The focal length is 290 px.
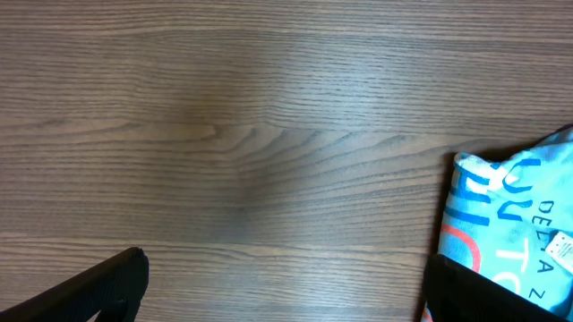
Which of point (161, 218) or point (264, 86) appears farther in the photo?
point (161, 218)

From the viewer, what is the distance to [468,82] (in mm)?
279

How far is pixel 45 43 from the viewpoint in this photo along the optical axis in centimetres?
26.8

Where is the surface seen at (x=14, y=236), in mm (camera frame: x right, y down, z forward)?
(-283, 78, 299)

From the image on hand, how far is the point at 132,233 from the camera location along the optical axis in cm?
30.1

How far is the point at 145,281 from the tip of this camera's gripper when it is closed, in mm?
46

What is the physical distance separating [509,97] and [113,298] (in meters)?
0.349

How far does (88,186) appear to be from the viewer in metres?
0.291

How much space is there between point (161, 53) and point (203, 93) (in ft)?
0.173

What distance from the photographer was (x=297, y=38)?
0.270m

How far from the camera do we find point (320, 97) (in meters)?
0.280

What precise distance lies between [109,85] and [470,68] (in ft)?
1.134

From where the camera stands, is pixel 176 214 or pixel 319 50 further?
pixel 176 214

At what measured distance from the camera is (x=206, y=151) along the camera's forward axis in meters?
0.287

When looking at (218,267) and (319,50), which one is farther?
(218,267)

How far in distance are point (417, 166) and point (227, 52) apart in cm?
21.7

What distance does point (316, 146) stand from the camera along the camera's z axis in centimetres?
28.8

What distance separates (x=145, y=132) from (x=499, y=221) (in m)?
0.344

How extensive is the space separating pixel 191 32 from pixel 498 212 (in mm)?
327

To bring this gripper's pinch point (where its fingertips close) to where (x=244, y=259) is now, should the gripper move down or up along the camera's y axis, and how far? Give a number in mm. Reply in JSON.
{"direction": "down", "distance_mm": 70}

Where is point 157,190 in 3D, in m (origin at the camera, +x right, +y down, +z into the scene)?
(-0.132, 0.030, 0.293)

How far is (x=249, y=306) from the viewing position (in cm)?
31.7

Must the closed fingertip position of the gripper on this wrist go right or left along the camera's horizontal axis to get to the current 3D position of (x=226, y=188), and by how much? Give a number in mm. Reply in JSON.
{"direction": "left", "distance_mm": 60}

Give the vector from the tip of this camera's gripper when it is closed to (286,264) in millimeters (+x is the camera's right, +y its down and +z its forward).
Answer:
(-1, 75, 214)

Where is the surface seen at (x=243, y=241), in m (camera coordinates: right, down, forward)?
(-0.046, 0.083, 0.304)
